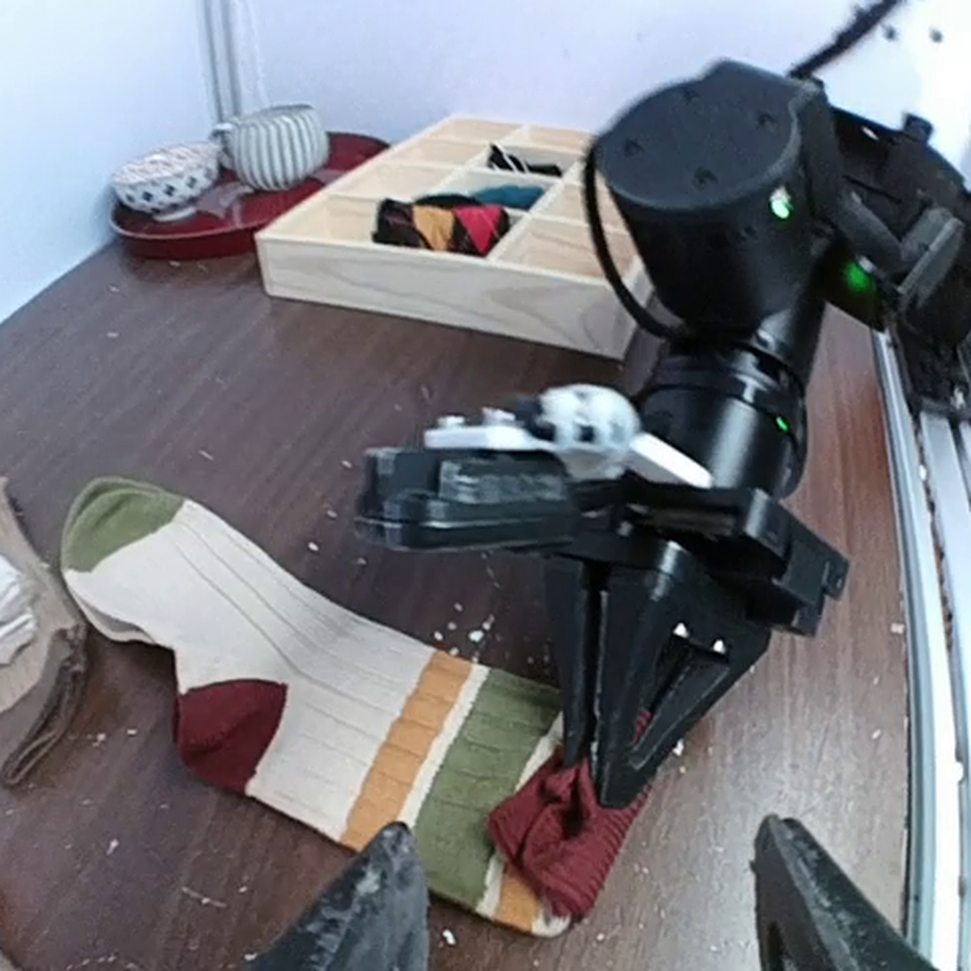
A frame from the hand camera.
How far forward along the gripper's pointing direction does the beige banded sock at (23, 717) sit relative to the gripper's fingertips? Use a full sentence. The axial distance from the jaws to the beige banded sock at (23, 717) is 8.2 cm.
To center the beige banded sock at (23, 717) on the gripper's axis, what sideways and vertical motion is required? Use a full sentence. To line the gripper up with the beige banded sock at (23, 717) in its own frame, it should move 23.2 cm to the left and 7.8 cm down.
